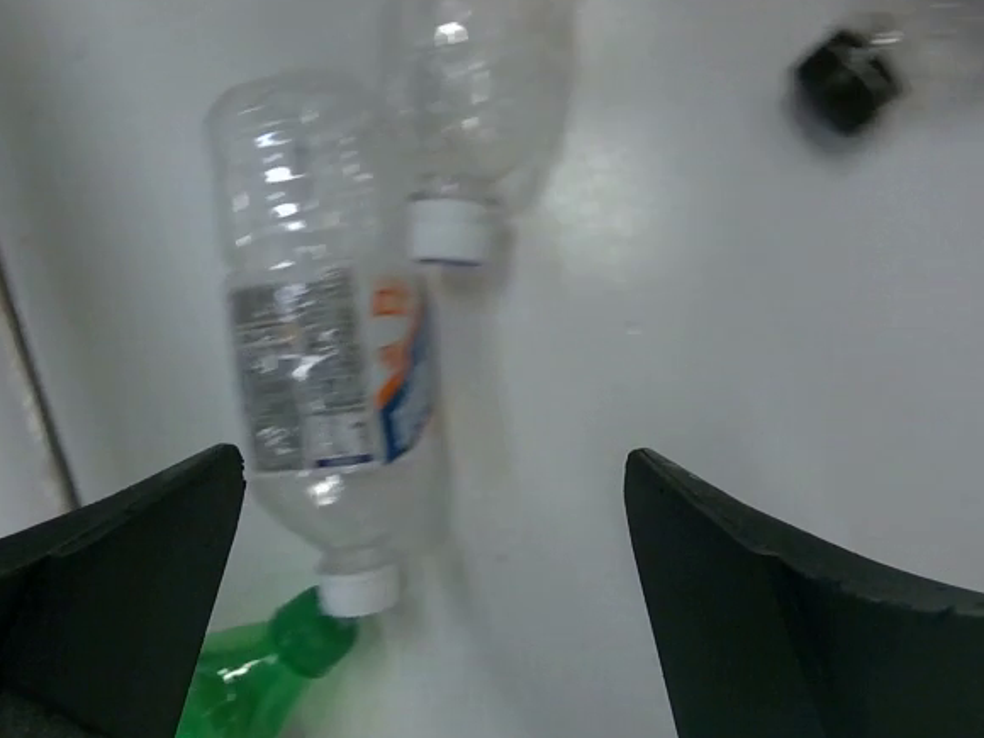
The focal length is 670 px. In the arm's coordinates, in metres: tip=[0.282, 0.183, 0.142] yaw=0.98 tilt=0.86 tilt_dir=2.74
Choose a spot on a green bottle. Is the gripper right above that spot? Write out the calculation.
Green bottle: at (255, 669)
Spot straight below the gripper: (512, 413)
Error right in the picture ~ -0.098 m
Error up in the picture ~ -0.101 m
Picture right, in the arm's axes = (cos(yaw), sin(yaw)) = (cos(0.98), sin(0.98)) = (0.557, 0.830)
Picture up, in the arm's axes = (-sin(yaw), cos(yaw)) = (-0.830, 0.557)
Move = error right * picture right + error up * picture up = -0.098 * (0.557, 0.830) + (-0.101) * (-0.830, 0.557) = (0.029, -0.138) m
New position = tip + move = (0.282, 0.183) + (0.029, -0.138) = (0.311, 0.045) m
Length of the move = sqrt(0.029**2 + (-0.138)**2) = 0.141 m
Lined up (within 0.02 m)? 0.141 >= 0.02, so no
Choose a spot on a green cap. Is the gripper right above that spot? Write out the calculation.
Green cap: at (311, 640)
Spot straight below the gripper: (512, 413)
Error right in the picture ~ -0.072 m
Error up in the picture ~ -0.086 m
Picture right, in the arm's axes = (cos(yaw), sin(yaw)) = (cos(0.98), sin(0.98)) = (0.557, 0.830)
Picture up, in the arm's axes = (-sin(yaw), cos(yaw)) = (-0.830, 0.557)
Move = error right * picture right + error up * picture up = -0.072 * (0.557, 0.830) + (-0.086) * (-0.830, 0.557) = (0.031, -0.108) m
New position = tip + move = (0.282, 0.183) + (0.031, -0.108) = (0.313, 0.075) m
Length of the move = sqrt(0.031**2 + (-0.108)**2) = 0.112 m
Lined up (within 0.02 m)? 0.112 >= 0.02, so no
